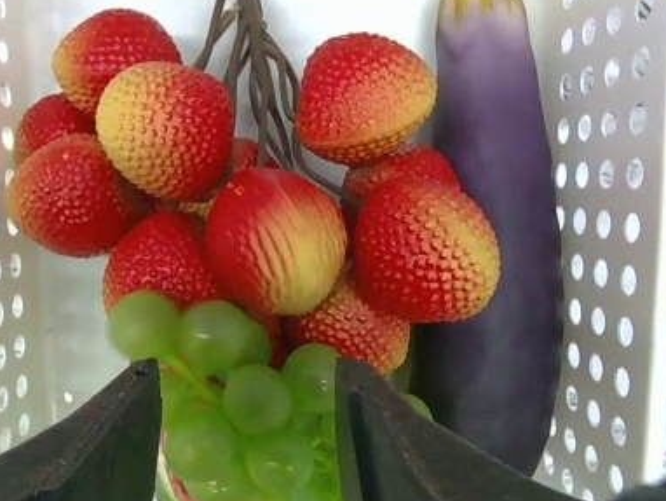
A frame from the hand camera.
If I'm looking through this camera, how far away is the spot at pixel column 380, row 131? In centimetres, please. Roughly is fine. I'd estimate 19cm.
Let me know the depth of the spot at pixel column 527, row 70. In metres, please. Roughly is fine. That's 0.23m.
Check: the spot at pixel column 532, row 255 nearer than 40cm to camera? Yes
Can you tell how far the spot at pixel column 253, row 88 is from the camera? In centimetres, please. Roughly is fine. The depth is 23cm.
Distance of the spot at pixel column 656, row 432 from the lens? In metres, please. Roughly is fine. The camera is 0.19m from the spot at pixel column 656, row 432.
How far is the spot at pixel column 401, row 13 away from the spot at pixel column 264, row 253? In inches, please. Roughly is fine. I'd say 5in.
